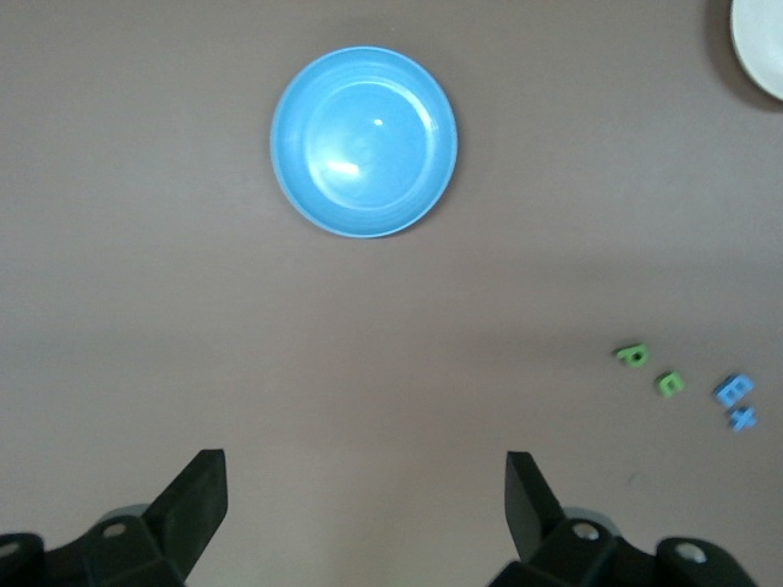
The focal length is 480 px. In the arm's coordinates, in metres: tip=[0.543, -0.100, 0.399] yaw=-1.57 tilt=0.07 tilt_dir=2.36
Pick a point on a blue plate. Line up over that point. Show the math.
Blue plate: pixel (362, 127)
Where the gripper would land: (402, 305)
Offset right in the picture ≈ -0.041 m
Offset up in the picture ≈ 0.202 m
Picture right, in the arm's axes = (cos(yaw), sin(yaw)) = (cos(-1.57), sin(-1.57)) = (0.001, -1.000)
Picture up, in the arm's axes = (-sin(yaw), cos(yaw)) = (1.000, 0.001)
Move = offset right × picture right + offset up × picture up = -0.041 × (0.001, -1.000) + 0.202 × (1.000, 0.001) = (0.202, 0.041) m
New position = tip + move = (0.543, -0.100) + (0.202, 0.041) = (0.745, -0.059) m
Length of the move = √(0.202² + 0.041²) = 0.206 m
Lined up to begin with (within 0.02 m)? 0.206 ≥ 0.02, so no
